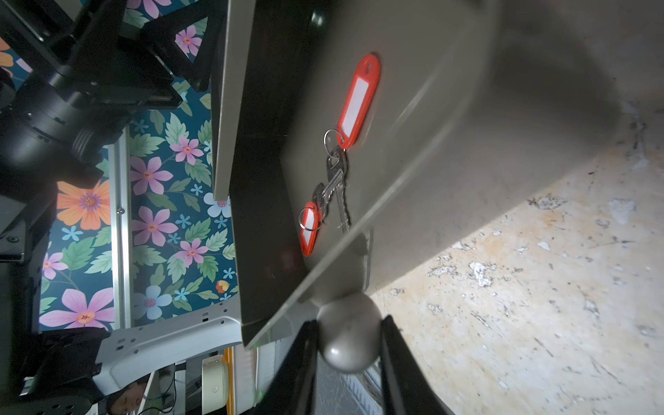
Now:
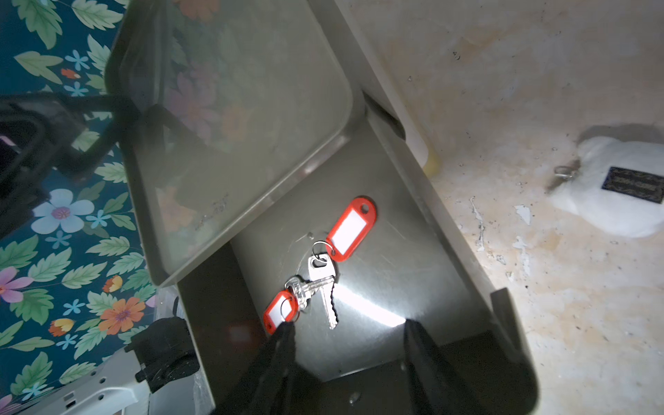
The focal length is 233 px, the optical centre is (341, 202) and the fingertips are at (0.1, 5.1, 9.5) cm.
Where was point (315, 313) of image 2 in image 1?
[332, 219]
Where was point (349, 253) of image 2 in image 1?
[354, 133]
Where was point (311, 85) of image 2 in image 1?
out of view
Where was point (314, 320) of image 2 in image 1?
[331, 227]
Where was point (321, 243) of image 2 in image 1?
[331, 131]
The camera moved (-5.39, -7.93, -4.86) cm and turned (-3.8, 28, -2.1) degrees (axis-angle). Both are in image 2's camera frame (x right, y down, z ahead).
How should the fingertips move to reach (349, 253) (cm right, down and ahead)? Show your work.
In image 1: (354, 133)
Lens distortion: small
Without the rotation = (354, 133) rotated by (3.8, -28, 2.1) degrees = (235, 106)
Disparity in y = 106 - 253 = -147 px
Pixels from centre = 106 - 202 = -96 px
Depth = (focal length × move down - pixels from centre × move ahead) / disparity = (233 × (-7.93) - (-96) × (-4.86)) / (-147) = (-1847.69 - 466.56) / (-147) = -2314.25 / (-147) = 15.7 cm
Right of the camera ≈ 0.5 cm
Down from the camera ≈ 3.2 cm
From the fingertips = (right, down, depth) - fingertips = (0.5, 3.2, 15.7) - (0.1, 5.1, 9.5) = (0.4, -1.9, 6.2) cm
Would the fingertips close on that exact spot? no
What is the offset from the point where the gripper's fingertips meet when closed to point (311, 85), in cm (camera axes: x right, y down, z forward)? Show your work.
In image 1: out of view, so can't triangulate
Depth by eye ≈ 10.0 cm
Right of the camera ≈ -1.3 cm
Down from the camera ≈ -4.7 cm
From the fingertips = (right, down, depth) - fingertips = (-1.3, -4.7, 10.0) - (0.1, 5.1, 9.5) = (-1.4, -9.8, 0.5) cm
Would the fingertips close on that exact spot? no
